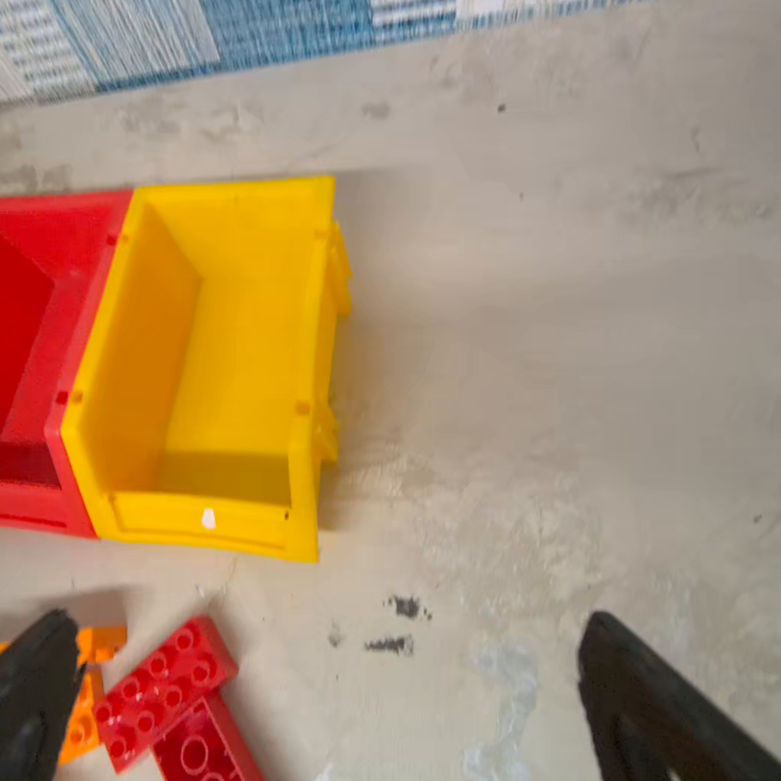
Which way should I slide the picture under the crop box to centre the red lego near <182, 673>, right or left?
right
Which side of the image centre has room free of the yellow bin near <197, 420>, right or left?
right
